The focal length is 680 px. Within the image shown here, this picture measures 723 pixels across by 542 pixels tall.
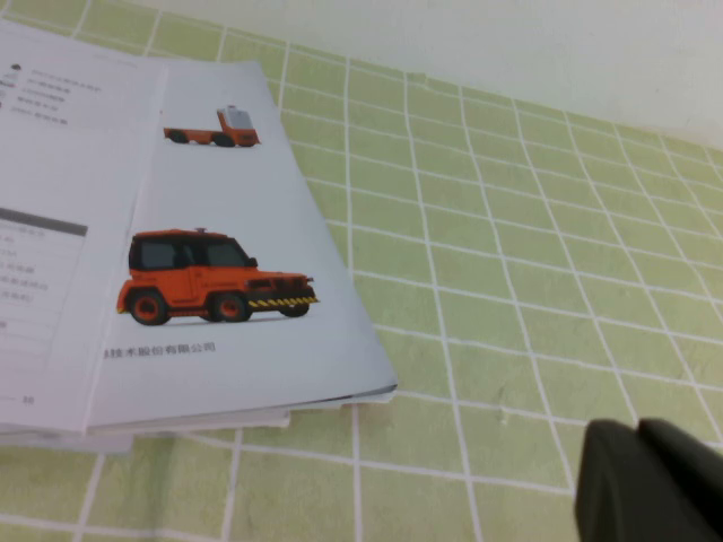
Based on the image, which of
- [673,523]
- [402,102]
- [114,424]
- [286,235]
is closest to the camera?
[673,523]

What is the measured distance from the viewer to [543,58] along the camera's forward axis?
0.519 metres

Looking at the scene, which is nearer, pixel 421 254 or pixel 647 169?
pixel 421 254

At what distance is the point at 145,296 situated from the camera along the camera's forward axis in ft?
0.915

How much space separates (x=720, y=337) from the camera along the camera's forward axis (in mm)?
398

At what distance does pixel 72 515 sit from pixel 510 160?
356 millimetres

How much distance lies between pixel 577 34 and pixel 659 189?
0.426 ft

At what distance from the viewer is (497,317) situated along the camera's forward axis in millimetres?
346

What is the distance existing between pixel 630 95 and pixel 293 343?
1.333 ft

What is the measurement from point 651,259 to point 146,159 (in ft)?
1.020

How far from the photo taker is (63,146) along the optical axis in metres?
0.329

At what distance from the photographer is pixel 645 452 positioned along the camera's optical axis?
0.331ft

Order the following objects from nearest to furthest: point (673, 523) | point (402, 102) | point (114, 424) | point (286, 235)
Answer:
point (673, 523), point (114, 424), point (286, 235), point (402, 102)

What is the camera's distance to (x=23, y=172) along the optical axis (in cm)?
30.7

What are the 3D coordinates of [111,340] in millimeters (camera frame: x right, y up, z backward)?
(-91, -23, -258)

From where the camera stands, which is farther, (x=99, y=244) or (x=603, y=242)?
(x=603, y=242)

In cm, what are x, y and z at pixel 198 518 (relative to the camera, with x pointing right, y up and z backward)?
(-5.0, -7.9, -22.5)

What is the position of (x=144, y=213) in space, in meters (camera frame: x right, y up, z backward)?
(-0.095, 0.030, -0.314)

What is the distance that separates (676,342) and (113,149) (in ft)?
1.039

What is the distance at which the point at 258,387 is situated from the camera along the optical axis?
0.264 metres

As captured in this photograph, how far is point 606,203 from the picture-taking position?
1.534 ft

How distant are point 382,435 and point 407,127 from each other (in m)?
0.248

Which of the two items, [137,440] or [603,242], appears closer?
[137,440]
